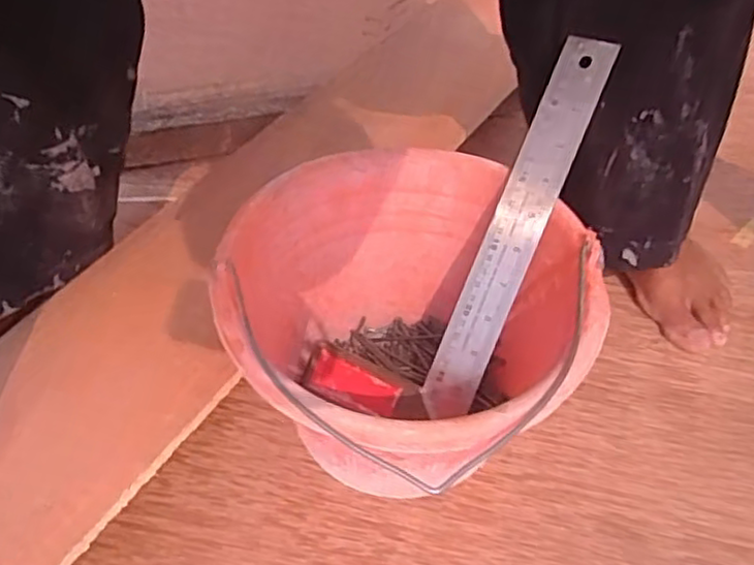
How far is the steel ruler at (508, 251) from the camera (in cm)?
48.0
